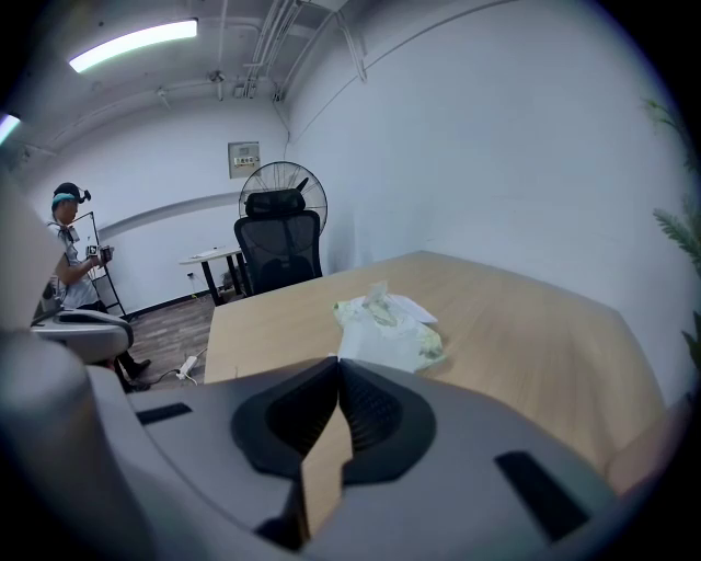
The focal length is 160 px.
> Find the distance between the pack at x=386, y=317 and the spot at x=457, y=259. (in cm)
around 69.3 centimeters
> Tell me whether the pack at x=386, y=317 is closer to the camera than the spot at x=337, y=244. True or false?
true
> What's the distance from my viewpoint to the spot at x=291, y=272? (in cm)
around 100.9 centimeters
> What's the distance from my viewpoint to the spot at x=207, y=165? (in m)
around 1.614 meters
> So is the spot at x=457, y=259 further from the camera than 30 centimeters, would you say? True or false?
true
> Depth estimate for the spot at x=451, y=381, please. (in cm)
around 18.9 centimeters
